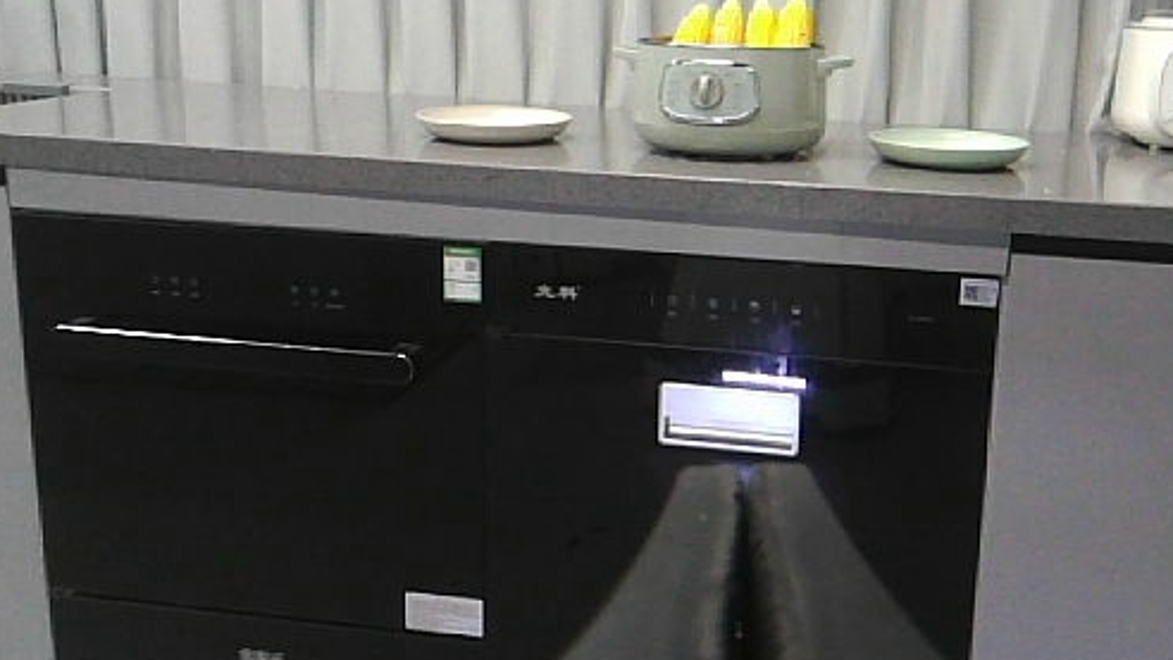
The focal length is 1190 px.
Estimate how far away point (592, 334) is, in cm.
135.6
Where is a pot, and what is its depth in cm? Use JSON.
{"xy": [704, 98], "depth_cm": 136.0}
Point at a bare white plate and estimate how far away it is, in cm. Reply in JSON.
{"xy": [454, 122], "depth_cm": 145.9}
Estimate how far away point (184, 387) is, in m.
1.45
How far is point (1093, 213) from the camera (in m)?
1.23
